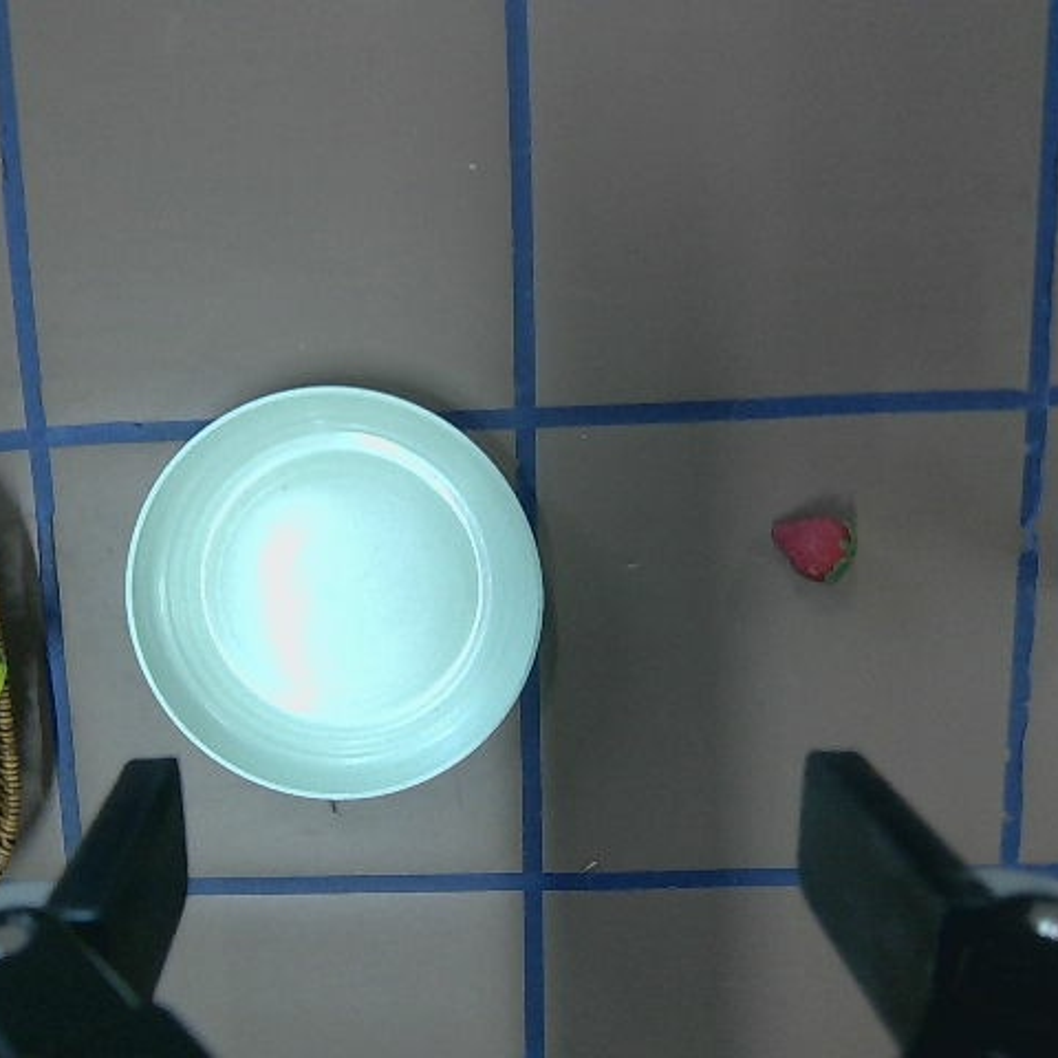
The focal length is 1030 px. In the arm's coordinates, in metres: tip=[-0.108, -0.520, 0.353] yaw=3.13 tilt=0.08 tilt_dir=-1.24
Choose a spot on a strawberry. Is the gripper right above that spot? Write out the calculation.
Strawberry: at (818, 541)
Where the gripper would land: (476, 515)
Offset right in the image ≈ 0.157 m
Offset up in the image ≈ -0.012 m
Image right, in the arm's axes = (cos(yaw), sin(yaw)) = (cos(3.13), sin(3.13)) = (-1.000, 0.012)
Image up, in the arm's axes = (-sin(yaw), cos(yaw)) = (-0.012, -1.000)
Move = offset right * image right + offset up * image up = 0.157 * (-1.000, 0.012) + (-0.012) * (-0.012, -1.000) = (-0.157, 0.014) m
New position = tip + move = (-0.108, -0.520) + (-0.157, 0.014) = (-0.265, -0.506) m
Length of the move = sqrt((-0.157)^2 + 0.014^2) = 0.158 m
Lined up (within 0.02 m)? 0.158 >= 0.02, so no
